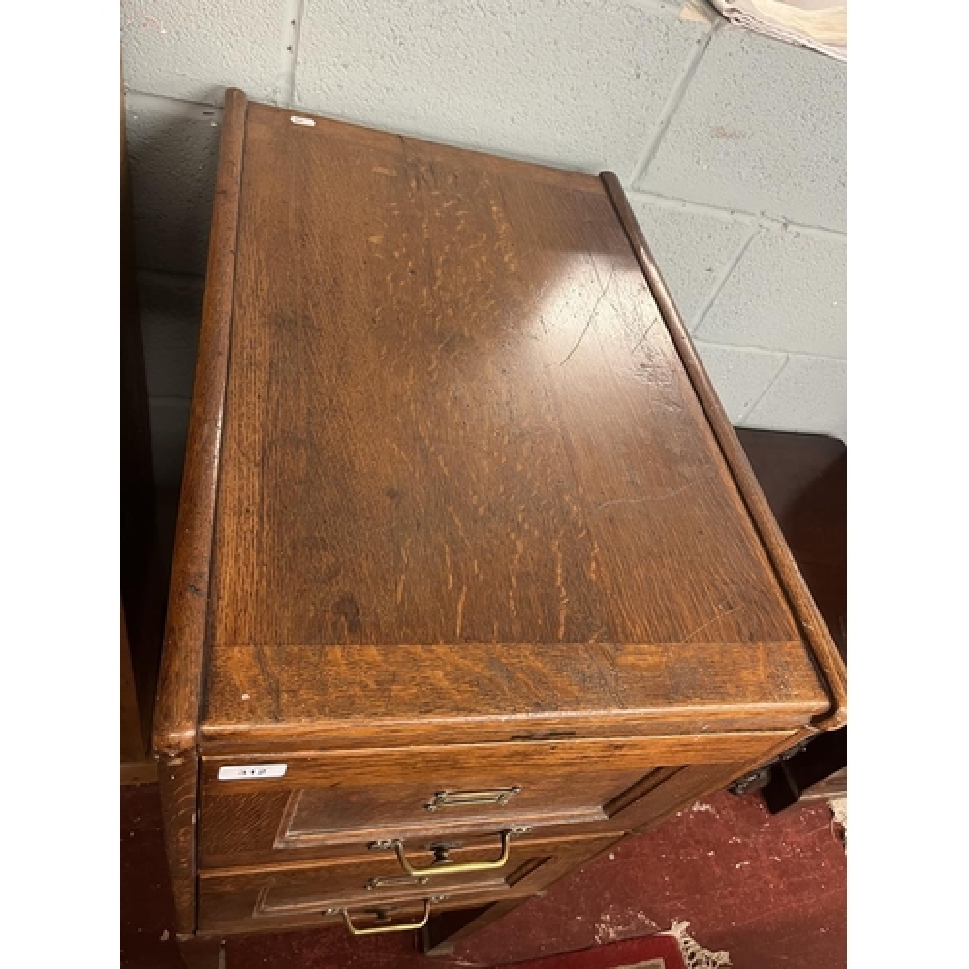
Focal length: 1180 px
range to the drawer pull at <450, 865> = 88.4 cm.
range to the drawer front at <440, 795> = 77.6 cm.
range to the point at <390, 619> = 68.5 cm.
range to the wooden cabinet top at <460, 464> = 76.7 cm.
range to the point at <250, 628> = 66.2 cm.
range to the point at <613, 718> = 68.8 cm.
